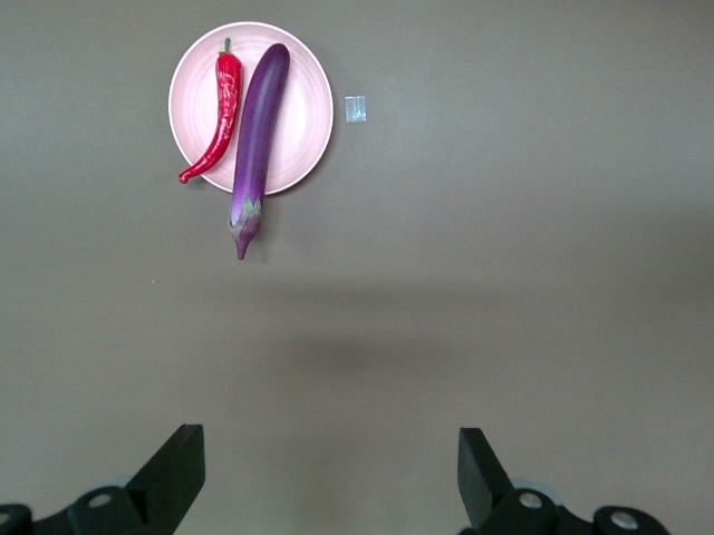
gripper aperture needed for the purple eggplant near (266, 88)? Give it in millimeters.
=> 36 mm
